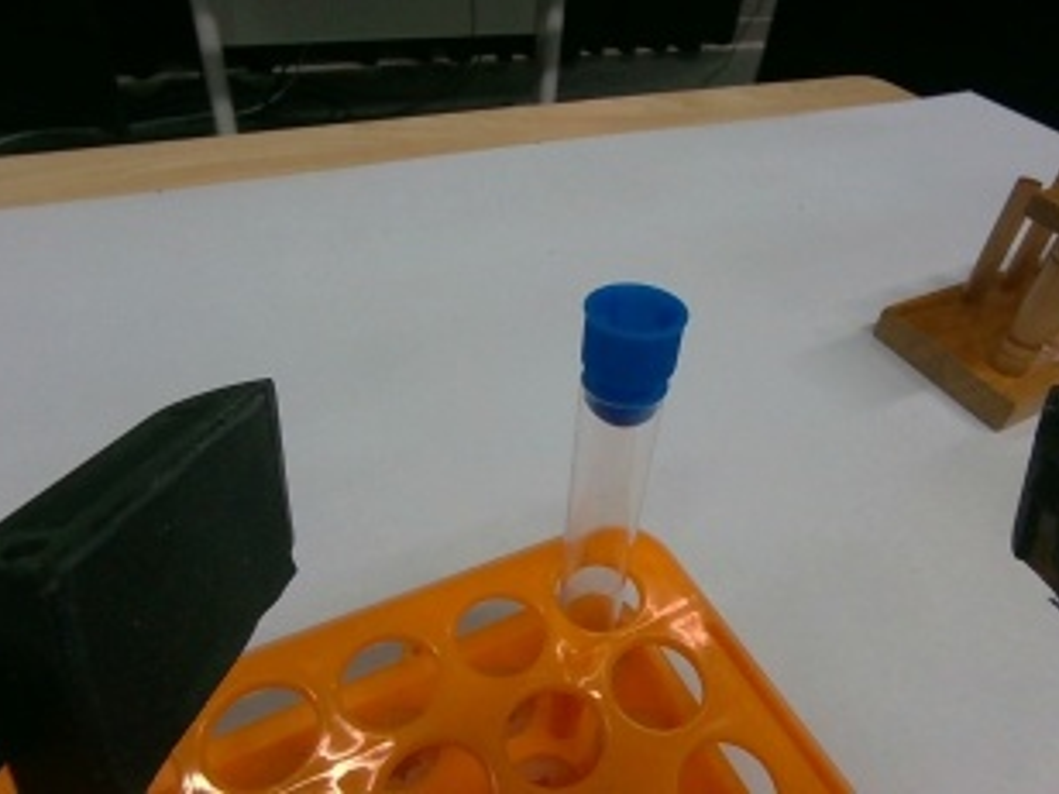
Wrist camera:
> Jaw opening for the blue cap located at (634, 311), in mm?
I'd estimate 15mm.
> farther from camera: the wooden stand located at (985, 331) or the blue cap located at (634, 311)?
The farther one is the wooden stand.
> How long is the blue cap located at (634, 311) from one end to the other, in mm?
Probably 23mm.
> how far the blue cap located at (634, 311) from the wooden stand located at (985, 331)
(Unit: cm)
They're about 25.2cm apart.
